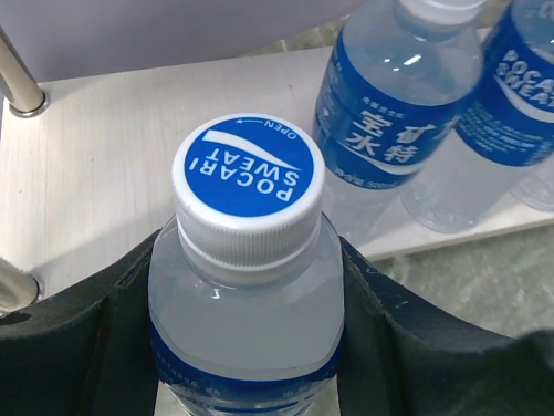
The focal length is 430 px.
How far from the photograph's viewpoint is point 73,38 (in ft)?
1.16

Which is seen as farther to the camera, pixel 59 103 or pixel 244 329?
pixel 59 103

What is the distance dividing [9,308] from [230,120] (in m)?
0.25

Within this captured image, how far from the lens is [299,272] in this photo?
106mm

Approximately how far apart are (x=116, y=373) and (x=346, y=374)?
5.5cm

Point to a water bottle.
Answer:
[246, 184]

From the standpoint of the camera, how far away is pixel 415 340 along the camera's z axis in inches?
2.48

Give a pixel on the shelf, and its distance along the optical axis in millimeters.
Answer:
(86, 235), 298 millimeters

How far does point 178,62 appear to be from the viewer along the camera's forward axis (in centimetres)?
43.2

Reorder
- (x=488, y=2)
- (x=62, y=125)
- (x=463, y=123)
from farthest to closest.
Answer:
(x=488, y=2) > (x=62, y=125) > (x=463, y=123)

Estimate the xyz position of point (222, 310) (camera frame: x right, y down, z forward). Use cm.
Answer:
(-1.3, 2.4, 10.3)

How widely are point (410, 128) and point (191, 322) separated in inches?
4.67

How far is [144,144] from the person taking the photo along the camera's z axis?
333 mm

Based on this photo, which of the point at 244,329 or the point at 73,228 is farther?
the point at 73,228

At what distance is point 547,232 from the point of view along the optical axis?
1.296ft

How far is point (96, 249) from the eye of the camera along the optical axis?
29.4 cm

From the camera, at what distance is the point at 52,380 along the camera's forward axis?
6.3cm

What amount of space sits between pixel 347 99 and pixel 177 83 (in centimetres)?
22.2

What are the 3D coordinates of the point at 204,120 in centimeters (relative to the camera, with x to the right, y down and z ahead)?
(-5.9, -7.1, 34.7)
